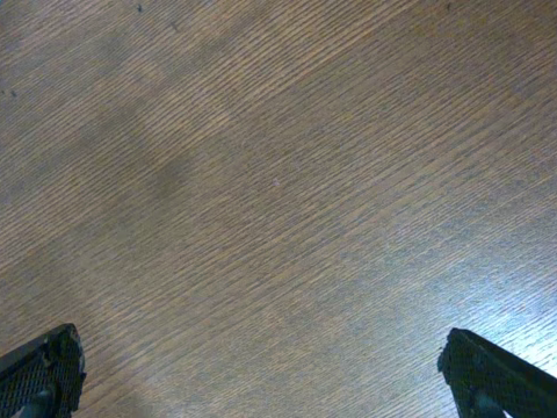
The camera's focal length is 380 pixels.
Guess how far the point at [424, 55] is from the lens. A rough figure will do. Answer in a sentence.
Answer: The range from the camera to the point at [424, 55] is 223 mm.
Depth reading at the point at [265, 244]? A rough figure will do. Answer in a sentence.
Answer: The scene depth at the point at [265, 244] is 223 mm.
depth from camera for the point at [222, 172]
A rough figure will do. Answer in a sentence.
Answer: Looking through the camera, the point at [222, 172] is about 224 mm away.
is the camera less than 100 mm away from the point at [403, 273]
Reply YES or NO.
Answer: NO
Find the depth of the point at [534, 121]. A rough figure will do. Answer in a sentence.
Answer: Measured from the camera, the point at [534, 121] is 220 mm away.
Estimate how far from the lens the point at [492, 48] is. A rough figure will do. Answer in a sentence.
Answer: In camera coordinates, the point at [492, 48] has a depth of 222 mm.
